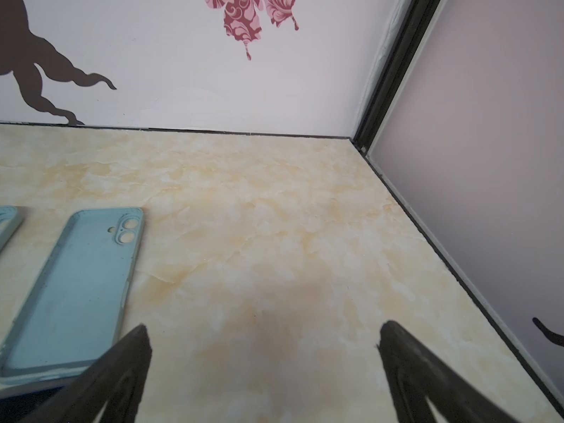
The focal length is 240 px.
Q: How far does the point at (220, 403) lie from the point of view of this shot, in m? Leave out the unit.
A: 0.172
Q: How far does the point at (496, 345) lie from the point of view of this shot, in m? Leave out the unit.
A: 0.248
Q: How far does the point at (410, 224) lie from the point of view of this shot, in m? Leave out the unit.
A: 0.349
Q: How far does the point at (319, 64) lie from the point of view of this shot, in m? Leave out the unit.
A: 0.449
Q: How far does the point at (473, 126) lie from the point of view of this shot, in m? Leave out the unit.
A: 0.362
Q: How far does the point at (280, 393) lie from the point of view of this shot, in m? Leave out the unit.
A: 0.184
